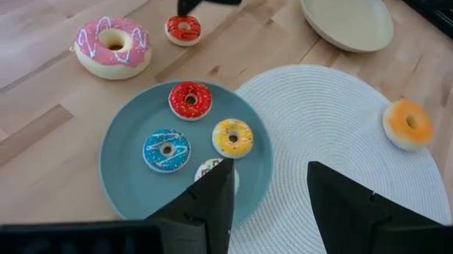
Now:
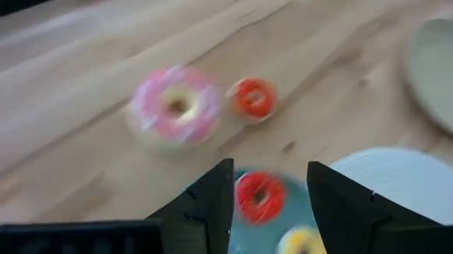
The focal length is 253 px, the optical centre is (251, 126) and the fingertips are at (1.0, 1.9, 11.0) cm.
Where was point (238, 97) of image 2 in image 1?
[168, 31]
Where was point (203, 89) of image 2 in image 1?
[133, 29]
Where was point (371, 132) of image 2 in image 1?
[281, 55]
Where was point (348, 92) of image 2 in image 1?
[258, 29]
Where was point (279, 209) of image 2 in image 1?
[209, 107]
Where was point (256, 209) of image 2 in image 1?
[188, 109]
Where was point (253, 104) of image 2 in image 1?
[183, 31]
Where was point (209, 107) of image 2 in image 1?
[141, 40]
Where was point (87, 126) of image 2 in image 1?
[37, 70]
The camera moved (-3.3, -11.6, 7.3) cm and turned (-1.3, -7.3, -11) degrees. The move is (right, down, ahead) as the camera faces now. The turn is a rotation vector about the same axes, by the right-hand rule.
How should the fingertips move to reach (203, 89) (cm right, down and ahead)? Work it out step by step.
In image 1: (133, 29)
Lens distortion: small
Without the rotation = (133, 29) rotated by (1.3, 7.3, 11) degrees = (189, 10)
Shift in y = 10 - 89 = -79 px
Pixels from centre = 10 - 126 = -116 px
Depth = (focal length * move down - pixels from centre * move ahead) / shift = (253 * (-11.6) - (-116) * 7.3) / (-79) = (-2934.8 - (-846.8)) / (-79) = -2088 / (-79) = 26.4 cm
Right of the camera = (x - centre x) * depth / focal length = (203 - 251) * 26.4 / 253 = -5.0 cm
Down from the camera = (y - centre y) * depth / focal length = (89 - 126) * 26.4 / 253 = -3.9 cm
Offset = (right, down, depth) - fingertips = (-5.0, -3.9, 26.4) - (1.0, 1.9, 11.0) = (-6.0, -5.8, 15.4) cm
Between the fingers? no
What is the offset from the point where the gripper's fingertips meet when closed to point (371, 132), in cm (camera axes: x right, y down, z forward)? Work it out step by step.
In image 1: (281, 55)
Lens distortion: small
Without the rotation = (281, 55) rotated by (1.3, 7.3, 11) degrees = (329, 57)
Shift in y = 57 - 132 = -75 px
Pixels from centre = 57 - 126 = -69 px
Depth = (focal length * move down - pixels from centre * move ahead) / shift = (253 * (-11.6) - (-69) * 7.3) / (-75) = (-2934.8 - (-503.7)) / (-75) = -2431.1 / (-75) = 32.4 cm
Right of the camera = (x - centre x) * depth / focal length = (371 - 251) * 32.4 / 253 = 15.4 cm
Down from the camera = (y - centre y) * depth / focal length = (132 - 126) * 32.4 / 253 = 0.8 cm
Offset = (right, down, depth) - fingertips = (15.4, 0.8, 32.4) - (1.0, 1.9, 11.0) = (14.4, -1.1, 21.4) cm
Between the fingers? no
